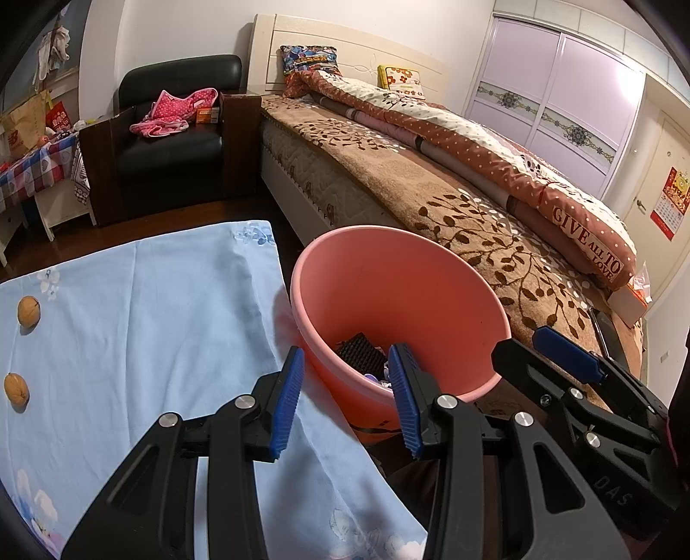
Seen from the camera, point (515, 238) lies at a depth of 40.5 centimetres.
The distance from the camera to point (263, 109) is 102.4 centimetres.
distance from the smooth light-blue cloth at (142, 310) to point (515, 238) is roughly 55.4 centimetres
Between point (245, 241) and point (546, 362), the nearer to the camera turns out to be point (546, 362).
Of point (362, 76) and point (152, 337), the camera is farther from point (362, 76).
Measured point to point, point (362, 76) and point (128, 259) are 204.3 centimetres apart.
